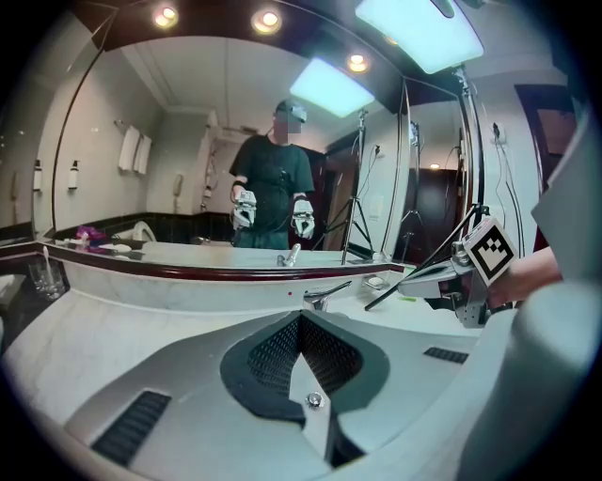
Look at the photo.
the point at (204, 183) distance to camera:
6 ft
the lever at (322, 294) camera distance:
1 ft
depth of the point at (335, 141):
5 ft
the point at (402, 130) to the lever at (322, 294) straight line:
4 ft
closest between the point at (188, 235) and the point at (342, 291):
the point at (342, 291)
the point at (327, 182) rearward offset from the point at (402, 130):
4 ft
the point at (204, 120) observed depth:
4 ft
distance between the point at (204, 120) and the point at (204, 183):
3 ft
